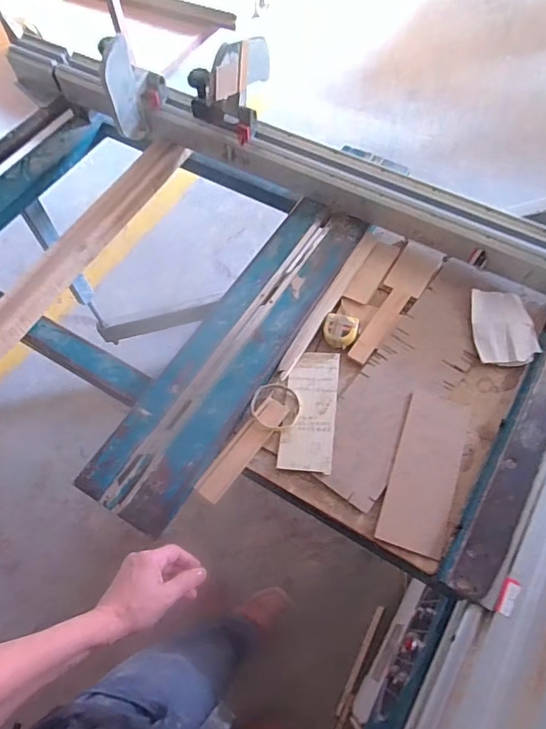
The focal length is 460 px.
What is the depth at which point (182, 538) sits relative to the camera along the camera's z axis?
1201 millimetres

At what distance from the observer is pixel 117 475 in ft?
2.18

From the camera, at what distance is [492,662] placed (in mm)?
525

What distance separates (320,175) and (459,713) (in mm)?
851

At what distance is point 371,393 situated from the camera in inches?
28.94

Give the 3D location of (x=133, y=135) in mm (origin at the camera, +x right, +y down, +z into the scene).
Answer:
(-277, -449, 969)

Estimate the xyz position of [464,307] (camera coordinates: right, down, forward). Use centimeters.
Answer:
(32.5, -9.5, 79.3)

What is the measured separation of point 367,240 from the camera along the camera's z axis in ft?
2.85

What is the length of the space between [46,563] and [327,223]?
4.069 feet

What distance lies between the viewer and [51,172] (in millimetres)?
1054

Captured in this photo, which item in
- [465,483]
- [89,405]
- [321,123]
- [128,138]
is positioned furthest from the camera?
[321,123]

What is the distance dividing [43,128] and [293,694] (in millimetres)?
1492

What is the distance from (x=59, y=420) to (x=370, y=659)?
1150 millimetres

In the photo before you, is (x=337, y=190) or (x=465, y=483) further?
(x=337, y=190)

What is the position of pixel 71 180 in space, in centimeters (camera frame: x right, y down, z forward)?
(-89.1, -80.3, 214.2)

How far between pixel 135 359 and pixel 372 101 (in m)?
1.67

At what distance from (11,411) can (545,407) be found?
1454 mm

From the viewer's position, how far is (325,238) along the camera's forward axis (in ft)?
2.85

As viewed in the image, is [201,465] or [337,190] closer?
[201,465]

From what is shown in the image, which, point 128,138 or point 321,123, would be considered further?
point 321,123

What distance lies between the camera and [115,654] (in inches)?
38.53

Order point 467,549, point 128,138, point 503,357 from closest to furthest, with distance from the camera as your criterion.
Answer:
point 467,549, point 503,357, point 128,138

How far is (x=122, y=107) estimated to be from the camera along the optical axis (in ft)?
3.04
